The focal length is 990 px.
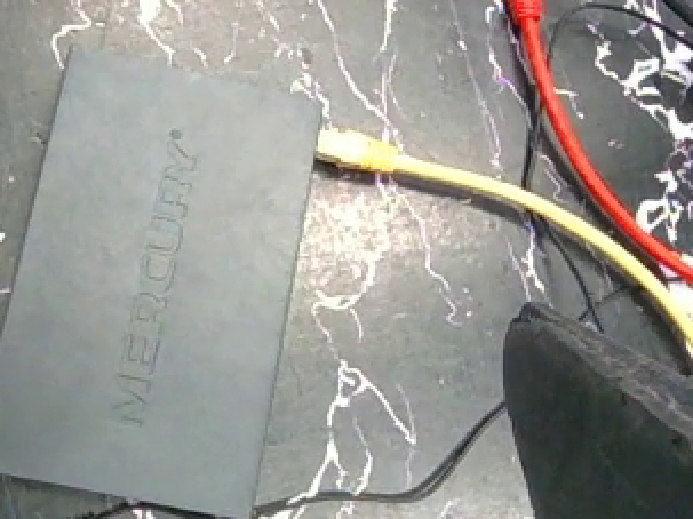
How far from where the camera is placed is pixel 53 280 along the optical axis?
1.128 ft

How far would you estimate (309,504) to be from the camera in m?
0.381

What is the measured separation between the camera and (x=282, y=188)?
0.371 meters

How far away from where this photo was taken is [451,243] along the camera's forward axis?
1.351 ft

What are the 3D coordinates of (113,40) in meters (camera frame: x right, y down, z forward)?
(-0.095, -0.089, 0.389)

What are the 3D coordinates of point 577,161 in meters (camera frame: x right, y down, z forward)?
(0.093, -0.041, 0.420)

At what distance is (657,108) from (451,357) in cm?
14.6

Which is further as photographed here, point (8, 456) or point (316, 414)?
point (316, 414)

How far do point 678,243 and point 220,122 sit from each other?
0.203 meters

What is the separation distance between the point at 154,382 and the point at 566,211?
180mm

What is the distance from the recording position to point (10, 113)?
14.71 inches

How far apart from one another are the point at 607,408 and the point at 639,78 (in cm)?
35.8

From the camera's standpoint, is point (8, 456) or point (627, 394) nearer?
point (627, 394)

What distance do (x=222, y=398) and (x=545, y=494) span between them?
0.748ft

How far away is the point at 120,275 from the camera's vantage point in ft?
1.150

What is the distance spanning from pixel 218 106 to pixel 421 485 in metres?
0.165

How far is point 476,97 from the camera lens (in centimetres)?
42.5

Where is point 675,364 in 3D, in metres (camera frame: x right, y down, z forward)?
(0.133, 0.042, 0.428)

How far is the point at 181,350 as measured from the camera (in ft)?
1.155

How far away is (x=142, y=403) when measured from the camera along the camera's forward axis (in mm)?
346

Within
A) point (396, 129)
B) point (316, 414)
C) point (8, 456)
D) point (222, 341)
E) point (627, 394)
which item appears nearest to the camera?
point (627, 394)

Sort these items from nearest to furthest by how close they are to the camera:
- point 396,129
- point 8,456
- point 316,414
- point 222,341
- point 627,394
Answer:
point 627,394
point 8,456
point 222,341
point 316,414
point 396,129

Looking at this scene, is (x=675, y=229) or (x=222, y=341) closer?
(x=222, y=341)
